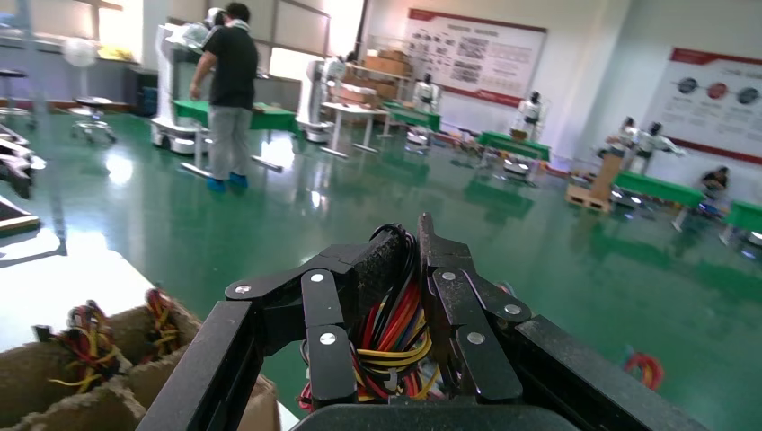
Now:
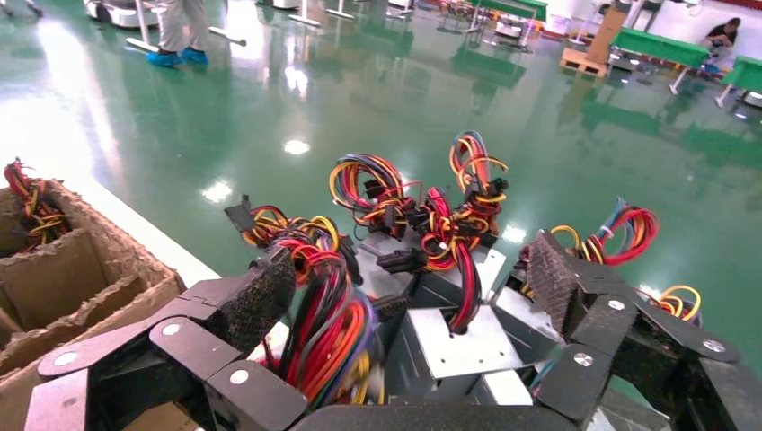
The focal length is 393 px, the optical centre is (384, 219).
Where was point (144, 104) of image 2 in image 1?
[188, 219]
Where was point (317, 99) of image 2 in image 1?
[339, 220]
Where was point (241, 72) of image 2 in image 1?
[274, 195]
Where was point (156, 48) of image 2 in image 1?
[205, 172]
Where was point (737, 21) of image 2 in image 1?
[724, 169]
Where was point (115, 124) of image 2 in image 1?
[160, 236]
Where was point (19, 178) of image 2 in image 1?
[157, 299]
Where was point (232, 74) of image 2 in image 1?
[266, 196]
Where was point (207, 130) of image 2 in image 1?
[241, 246]
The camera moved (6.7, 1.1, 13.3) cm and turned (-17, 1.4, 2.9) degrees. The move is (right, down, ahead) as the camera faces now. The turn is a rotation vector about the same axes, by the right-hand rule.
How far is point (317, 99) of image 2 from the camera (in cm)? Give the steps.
Same point in image 1: (339, 220)
Lens distortion: small
Without the rotation = (339, 220) rotated by (17, -1.4, -2.9) degrees = (324, 103)
Parallax in x = 324 - 317 = 7 px, too small to triangulate
Estimated depth ≈ 309.7 cm
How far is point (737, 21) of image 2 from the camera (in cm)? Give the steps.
Same point in image 1: (724, 169)
Lens distortion: small
Without the rotation = (724, 169) rotated by (17, -1.4, -2.9) degrees = (732, 26)
Parallax in x = 732 - 737 = -5 px, too small to triangulate
Estimated depth ≈ 523.5 cm
